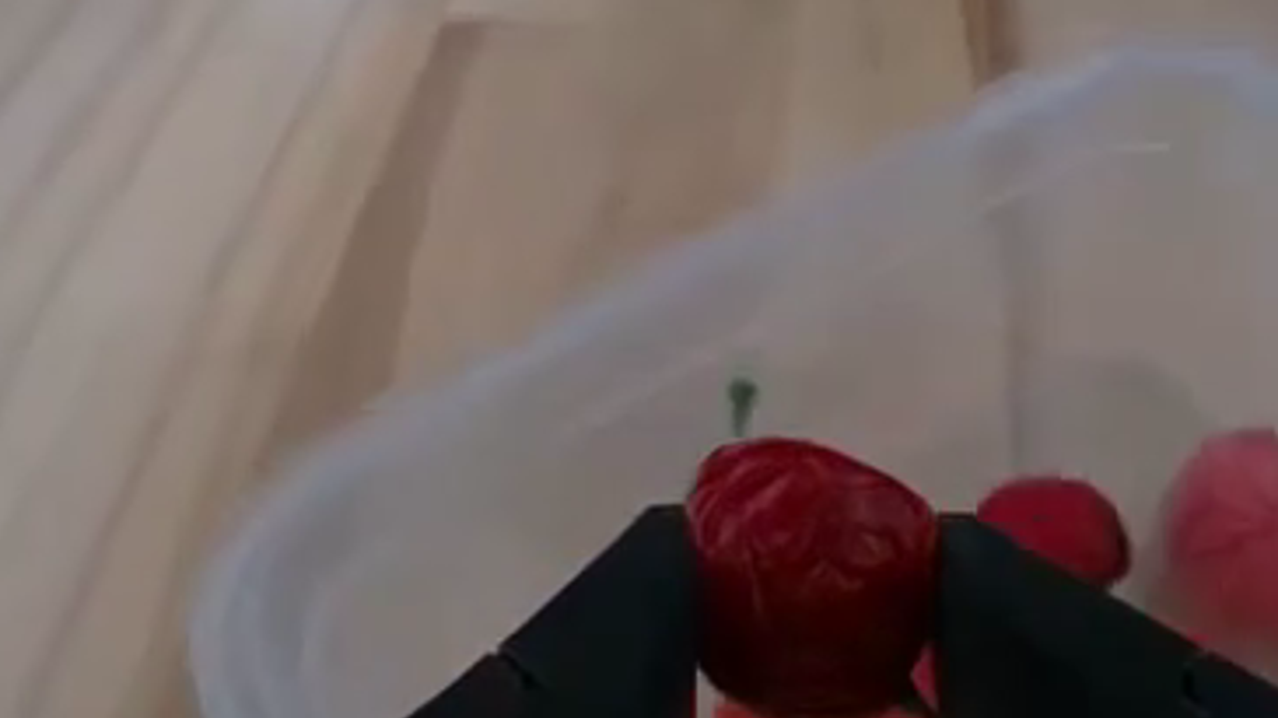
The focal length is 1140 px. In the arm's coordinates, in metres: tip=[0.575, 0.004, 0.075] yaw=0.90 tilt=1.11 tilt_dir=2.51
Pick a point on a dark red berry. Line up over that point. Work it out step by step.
Dark red berry: at (810, 579)
Going straight down, the gripper lands at: (809, 576)
Gap right in the picture ≈ 0.000 m
Gap up in the picture ≈ -0.009 m
Picture right, in the arm's axes = (cos(yaw), sin(yaw)) = (cos(0.90), sin(0.90)) = (0.622, 0.783)
Picture up, in the arm's axes = (-sin(yaw), cos(yaw)) = (-0.783, 0.622)
Move = gap right × picture right + gap up × picture up = 0.000 × (0.622, 0.783) + (-0.009) × (-0.783, 0.622) = (0.007, -0.006) m
Target = tip + move = (0.575, 0.004) + (0.007, -0.006) = (0.582, -0.002) m
Length of the move = √(0.007² + (-0.006)²) = 0.009 m
Already lined up (within 0.02 m)? 0.009 < 0.02, so yes
